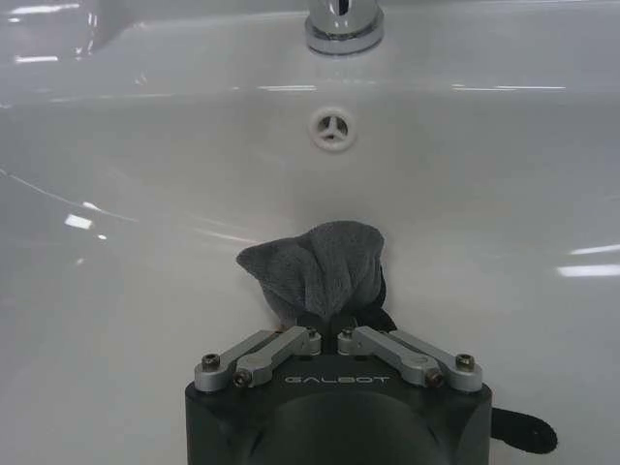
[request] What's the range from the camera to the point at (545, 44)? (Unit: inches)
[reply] ~8.3 inches.
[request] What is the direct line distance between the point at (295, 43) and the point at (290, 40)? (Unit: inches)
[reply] ~0.2 inches.
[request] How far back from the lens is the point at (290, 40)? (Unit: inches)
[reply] ~9.6 inches.
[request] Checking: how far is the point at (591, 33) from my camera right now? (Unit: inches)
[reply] ~8.3 inches.
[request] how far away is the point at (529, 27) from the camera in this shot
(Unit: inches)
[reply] ~8.7 inches.
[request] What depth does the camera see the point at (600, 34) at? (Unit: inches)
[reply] ~8.2 inches.
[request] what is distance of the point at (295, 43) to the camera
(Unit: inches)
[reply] ~9.5 inches.
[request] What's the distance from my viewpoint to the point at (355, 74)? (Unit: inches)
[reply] ~8.7 inches.
